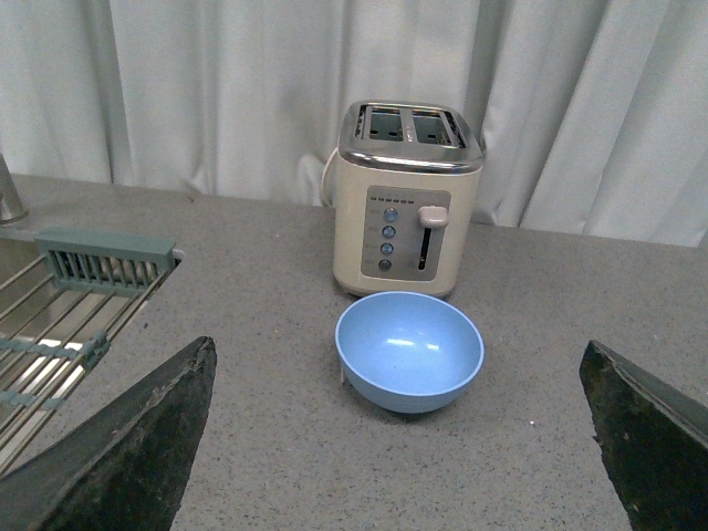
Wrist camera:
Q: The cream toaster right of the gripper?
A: Yes.
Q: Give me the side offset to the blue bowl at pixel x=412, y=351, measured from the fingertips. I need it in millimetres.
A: Right by 52mm.
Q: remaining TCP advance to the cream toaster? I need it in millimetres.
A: 348mm.
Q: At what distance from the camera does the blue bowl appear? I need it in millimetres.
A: 461mm.
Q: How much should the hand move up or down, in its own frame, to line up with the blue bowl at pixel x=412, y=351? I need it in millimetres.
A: Down by 232mm.
